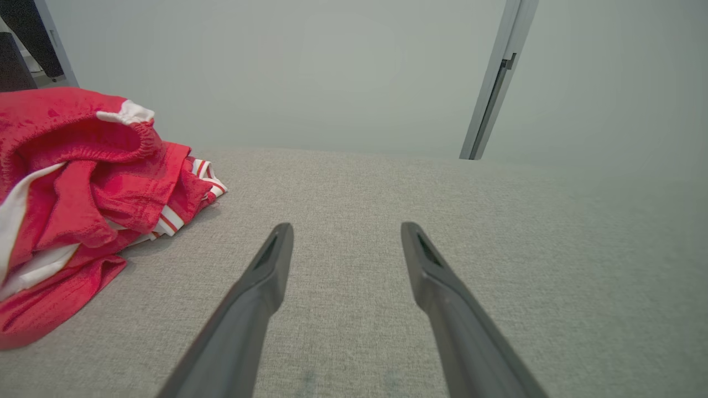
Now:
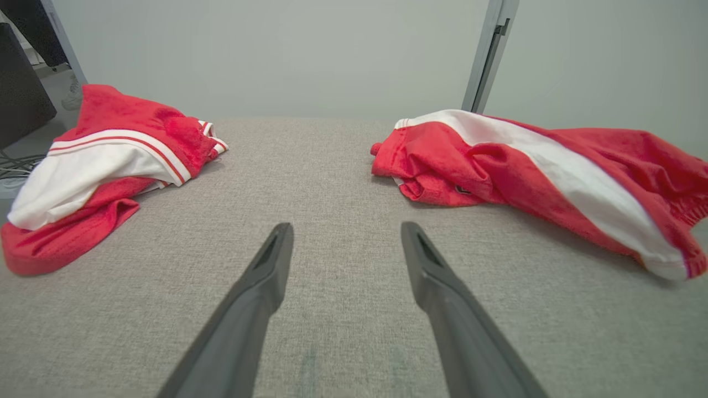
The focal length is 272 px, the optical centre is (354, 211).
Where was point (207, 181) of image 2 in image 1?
[202, 232]
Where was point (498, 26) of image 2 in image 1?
[504, 60]
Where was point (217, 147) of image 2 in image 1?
[213, 190]
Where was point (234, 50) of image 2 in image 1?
[238, 75]
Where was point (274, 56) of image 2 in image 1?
[277, 82]
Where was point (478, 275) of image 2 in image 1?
hidden
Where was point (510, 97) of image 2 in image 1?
[514, 129]
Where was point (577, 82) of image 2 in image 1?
[582, 116]
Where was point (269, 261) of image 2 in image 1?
on the gripper
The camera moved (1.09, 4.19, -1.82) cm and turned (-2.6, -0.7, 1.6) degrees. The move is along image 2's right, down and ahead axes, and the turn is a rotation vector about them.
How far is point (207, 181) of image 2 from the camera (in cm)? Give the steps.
Same point in image 1: (202, 232)
Lens distortion: small
Without the rotation = (202, 232) rotated by (2.6, 0.7, -1.6) degrees = (207, 224)
Disparity in y = 224 − 181 = 43 px
Pixels from centre = 224 − 211 = 13 px
Depth = (focal length × move down − pixels from centre × move ahead) / disparity = (272 × 4.19 − 13 × (-1.82)) / 43 = (1139.68 − (-23.66)) / 43 = 1163.34 / 43 = 27.1 cm
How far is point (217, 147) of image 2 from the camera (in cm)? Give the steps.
Same point in image 1: (213, 190)
Lens distortion: small
Without the rotation = (213, 190) rotated by (2.6, 0.7, -1.6) degrees = (216, 182)
Disparity in y = 182 − 147 = 35 px
Pixels from centre = 182 − 211 = -29 px
Depth = (focal length × move down − pixels from centre × move ahead) / disparity = (272 × 4.19 − (-29) × (-1.82)) / 35 = (1139.68 − 52.78) / 35 = 1086.9 / 35 = 31.1 cm
